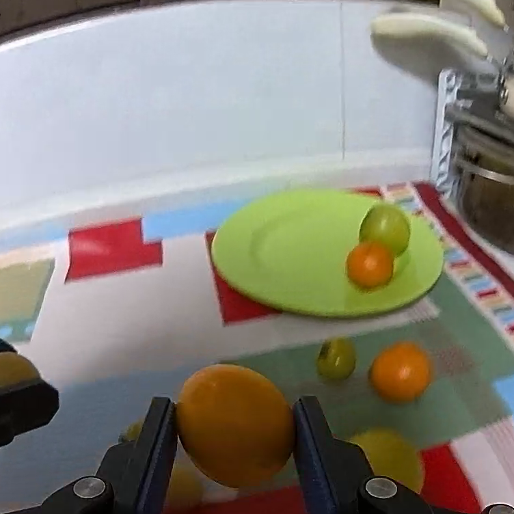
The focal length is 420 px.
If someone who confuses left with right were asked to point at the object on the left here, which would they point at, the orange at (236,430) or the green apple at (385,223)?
the green apple
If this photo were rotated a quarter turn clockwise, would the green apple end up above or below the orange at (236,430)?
below
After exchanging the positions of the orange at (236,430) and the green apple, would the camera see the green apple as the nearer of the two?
yes
